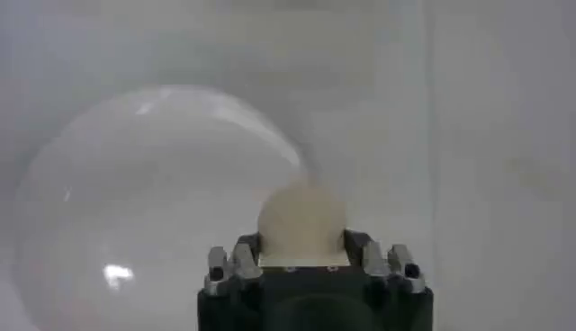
how far is the spot at (x=63, y=131) from the plate at (x=135, y=198) in real life

It's about 9.3 centimetres.

is the spot at (x=544, y=134) closer than 87 centimetres to the camera
Reply YES or NO.

YES

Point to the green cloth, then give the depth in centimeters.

I don't see a green cloth.

Estimate depth: the spot at (x=13, y=201).

Roughly 28.7 centimetres.

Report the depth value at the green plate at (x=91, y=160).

I can't see the green plate here.

